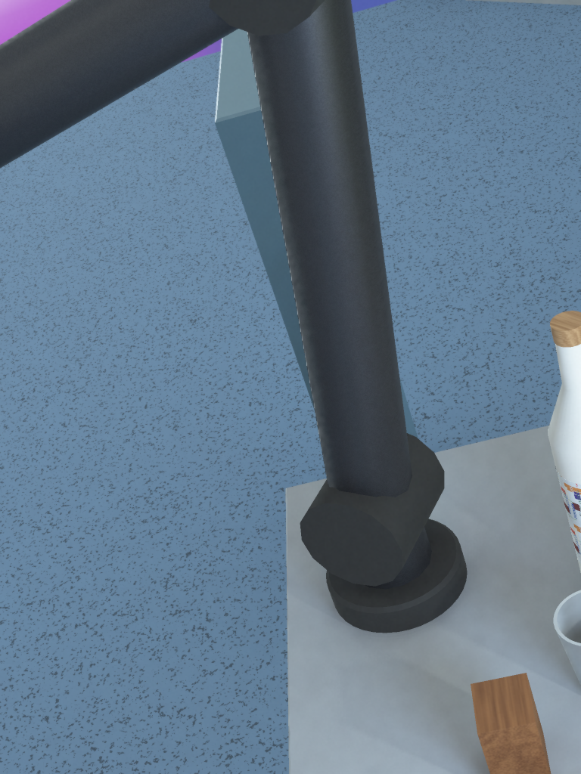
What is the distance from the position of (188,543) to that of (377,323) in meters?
1.939

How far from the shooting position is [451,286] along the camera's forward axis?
3.653 m

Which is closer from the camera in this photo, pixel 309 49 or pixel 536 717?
pixel 309 49

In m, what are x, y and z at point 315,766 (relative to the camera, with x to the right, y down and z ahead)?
(0.022, 0.343, 1.287)

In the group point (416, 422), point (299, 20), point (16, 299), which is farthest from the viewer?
point (16, 299)

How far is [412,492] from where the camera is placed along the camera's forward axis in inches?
53.24

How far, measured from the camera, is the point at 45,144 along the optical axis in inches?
208.73

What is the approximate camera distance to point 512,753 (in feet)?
3.861

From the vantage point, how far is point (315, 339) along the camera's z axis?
1.229 m

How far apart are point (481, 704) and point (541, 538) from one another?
0.968 feet

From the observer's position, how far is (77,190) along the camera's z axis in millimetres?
4864

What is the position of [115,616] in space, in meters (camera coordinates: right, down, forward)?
(-0.365, 0.479, 2.969)

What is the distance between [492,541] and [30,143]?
2.080 ft

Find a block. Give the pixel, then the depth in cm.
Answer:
(510,726), 116.0 cm

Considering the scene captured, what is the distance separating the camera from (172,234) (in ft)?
14.333

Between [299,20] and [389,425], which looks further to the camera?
[389,425]

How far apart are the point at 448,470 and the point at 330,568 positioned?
0.249m

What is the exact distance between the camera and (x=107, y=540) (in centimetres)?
319.0
